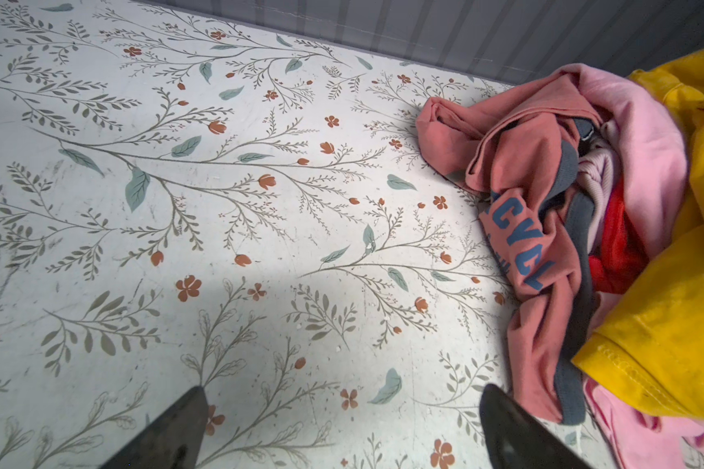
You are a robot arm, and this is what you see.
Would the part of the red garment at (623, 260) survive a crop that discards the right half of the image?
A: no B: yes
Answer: A
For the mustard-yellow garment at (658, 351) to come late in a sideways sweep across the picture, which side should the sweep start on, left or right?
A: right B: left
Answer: B
